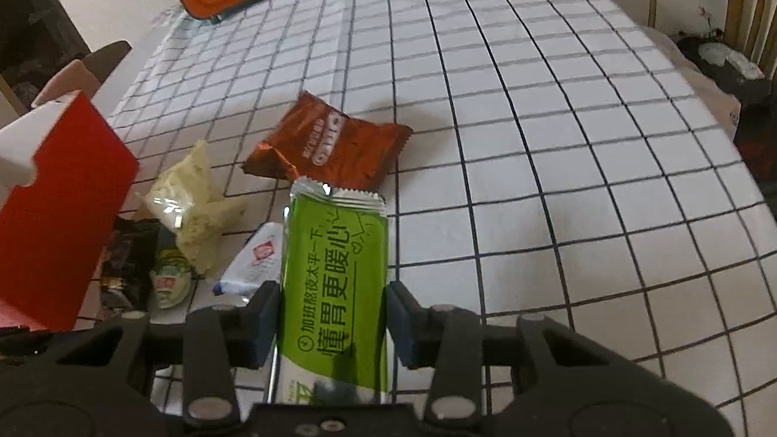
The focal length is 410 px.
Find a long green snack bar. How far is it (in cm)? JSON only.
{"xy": [331, 335], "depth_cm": 12.3}
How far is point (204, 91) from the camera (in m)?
0.480
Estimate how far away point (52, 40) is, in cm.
257.7
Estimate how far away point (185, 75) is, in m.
0.536
